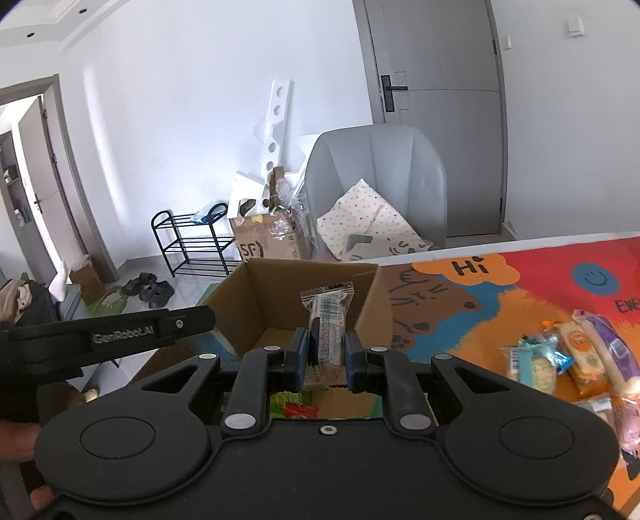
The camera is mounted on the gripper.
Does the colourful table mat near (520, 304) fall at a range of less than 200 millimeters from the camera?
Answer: No.
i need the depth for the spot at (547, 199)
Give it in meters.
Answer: Approx. 1.230 meters.
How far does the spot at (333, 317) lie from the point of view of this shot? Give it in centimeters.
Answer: Approx. 14.5 centimeters.
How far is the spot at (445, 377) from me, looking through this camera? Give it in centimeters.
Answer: Approx. 7.5 centimeters.
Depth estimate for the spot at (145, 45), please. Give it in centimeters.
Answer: Approx. 142.3 centimeters.
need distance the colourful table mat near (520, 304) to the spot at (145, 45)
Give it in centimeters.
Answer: Approx. 252.7 centimeters.
